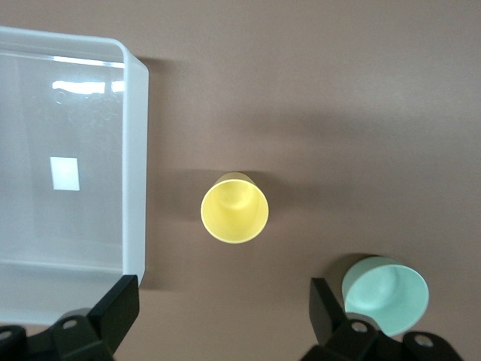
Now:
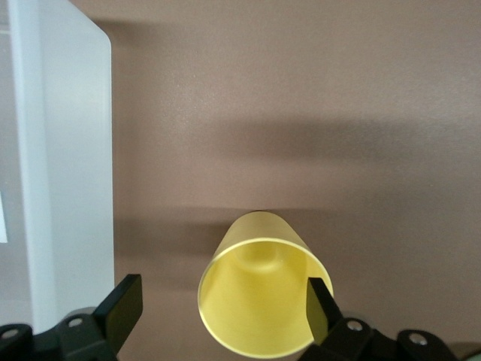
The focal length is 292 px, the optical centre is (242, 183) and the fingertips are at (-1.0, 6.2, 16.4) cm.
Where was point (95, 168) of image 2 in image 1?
[141, 145]
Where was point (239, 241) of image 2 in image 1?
[220, 181]
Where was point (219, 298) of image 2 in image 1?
[210, 216]
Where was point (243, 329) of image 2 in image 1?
[224, 231]
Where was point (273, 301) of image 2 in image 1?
[240, 221]
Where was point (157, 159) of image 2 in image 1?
[174, 140]
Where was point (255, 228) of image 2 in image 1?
[230, 177]
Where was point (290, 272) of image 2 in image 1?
[250, 207]
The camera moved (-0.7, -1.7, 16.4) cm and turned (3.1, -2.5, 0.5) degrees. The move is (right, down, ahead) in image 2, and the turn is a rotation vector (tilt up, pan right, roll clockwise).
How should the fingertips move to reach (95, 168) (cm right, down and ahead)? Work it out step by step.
Same point in image 1: (141, 145)
Lens distortion: small
Without the rotation = (141, 145) rotated by (-3.1, 2.5, -0.5) degrees = (155, 162)
Shift in x = 155 − 95 = 60 px
Pixels from centre = 155 − 242 = -87 px
Depth = (focal length × move right − pixels from centre × move ahead) / shift = (292 × (-0.7) − (-87) × 16.4) / 60 = (-204.4 − (-1426.8)) / 60 = 1222.4 / 60 = 20.4 cm
Right of the camera = (x − centre x) × depth / focal length = (95 − 242) × 20.4 / 292 = -10.3 cm
Down from the camera = (y − centre y) × depth / focal length = (168 − 183) × 20.4 / 292 = -1.0 cm
Offset = (right, down, depth) − fingertips = (-10.3, -1.0, 20.4) − (-1.0, 6.2, 16.4) = (-9.3, -7.2, 4.0) cm
Between the fingers? no
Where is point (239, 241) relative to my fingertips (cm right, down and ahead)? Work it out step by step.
Same point in image 1: (220, 181)
Lens distortion: small
Without the rotation = (220, 181) rotated by (-3.1, 2.5, -0.5) degrees = (233, 197)
Shift in y = 197 − 241 = -44 px
Pixels from centre = 197 − 183 = 14 px
Depth = (focal length × move down − pixels from centre × move ahead) / shift = (292 × (-1.7) − 14 × 16.4) / (-44) = (-496.4 − 229.6) / (-44) = -726 / (-44) = 16.5 cm
Right of the camera = (x − centre x) × depth / focal length = (239 − 242) × 16.5 / 292 = -0.2 cm
Down from the camera = (y − centre y) × depth / focal length = (241 − 183) × 16.5 / 292 = 3.3 cm
Offset = (right, down, depth) − fingertips = (-0.2, 3.3, 16.5) − (-1.0, 6.2, 16.4) = (0.8, -2.9, 0.1) cm
Between the fingers? no
